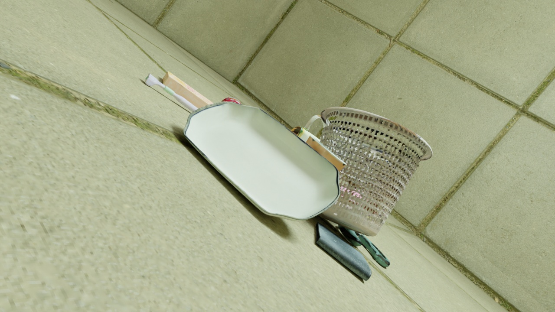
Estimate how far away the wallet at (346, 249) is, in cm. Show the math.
Edges: (316, 231), (371, 274)
True size ≈ 11.4 cm
Size in the image = √((371 - 316)² + (274 - 231)²) = 70 px
Focal length ≈ 400 px
Depth = focal length × true size / size in the image = 400 × 11.4 / 70 = 65.1 cm
